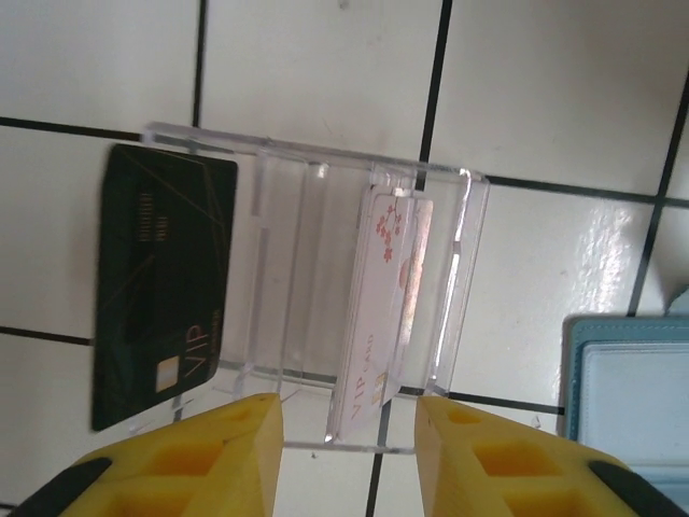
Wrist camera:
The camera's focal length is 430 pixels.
**Question:** Which has the larger depth value, the holder at [630, 388] or the surface at [145, 470]? Use a full sentence.
**Answer:** Out of the holder at [630, 388] and the surface at [145, 470], the one further from the camera is the holder at [630, 388].

**Question:** Find the depth of the black card at [162, 285]. Use a full sentence.
**Answer:** In camera coordinates, the black card at [162, 285] has a depth of 13.6 cm.

**Question:** What's the z-distance of the box at [300, 269] from the camera? Use a full sentence.
**Answer:** Looking through the camera, the box at [300, 269] is about 19.2 cm away.

**Question:** the depth at the surface at [240, 252]? Use a full sentence.
**Answer:** The surface at [240, 252] lies at roughly 19.3 cm from the camera.

**Question:** From the camera, how far is the surface at [373, 242]? Use a full sentence.
**Answer:** The distance from the camera to the surface at [373, 242] is 14.0 cm.

**Question:** Distance of the surface at [389, 411] from the lens? Use a full sentence.
**Answer:** From the viewpoint of this photo, the surface at [389, 411] is 20.1 cm away.

**Question:** What depth does the camera see the surface at [566, 98] at? Use a full sentence.
**Answer:** The estimated depth of the surface at [566, 98] from the camera is 17.3 cm.

**Question:** How far into the scene is the surface at [460, 184], counting from the camera? Use a full sentence.
**Answer:** The distance from the camera to the surface at [460, 184] is 18.0 cm.

